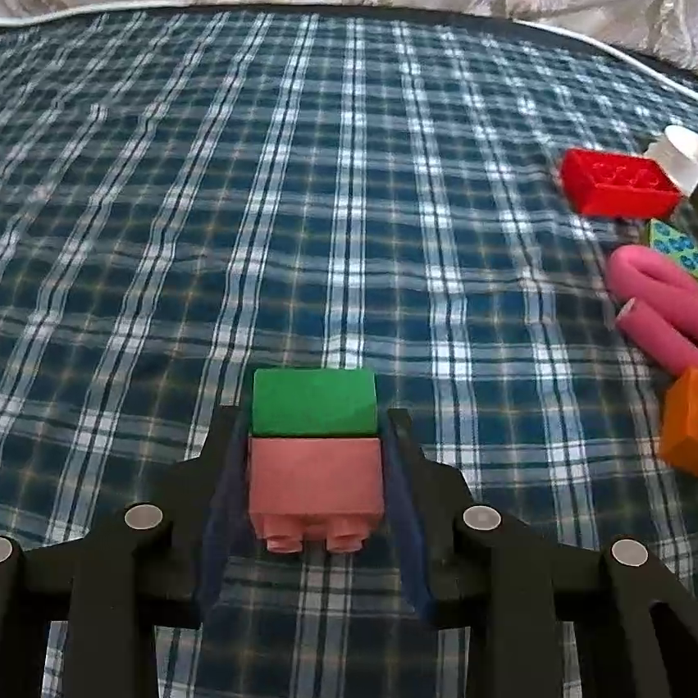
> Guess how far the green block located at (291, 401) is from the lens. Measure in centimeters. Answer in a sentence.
The green block located at (291, 401) is at a depth of 10.7 centimeters.
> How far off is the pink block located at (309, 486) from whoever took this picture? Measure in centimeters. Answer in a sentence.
Looking through the camera, the pink block located at (309, 486) is about 9.4 centimeters away.
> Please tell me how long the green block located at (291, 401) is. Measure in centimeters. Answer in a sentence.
Physically, the green block located at (291, 401) is about 2.7 centimeters in length.
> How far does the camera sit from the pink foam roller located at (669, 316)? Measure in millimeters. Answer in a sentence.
Relative to the camera, the pink foam roller located at (669, 316) sits at a depth of 167 millimeters.
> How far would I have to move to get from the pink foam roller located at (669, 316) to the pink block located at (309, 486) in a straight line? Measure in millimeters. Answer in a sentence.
The pink foam roller located at (669, 316) and the pink block located at (309, 486) are 165 millimeters apart.
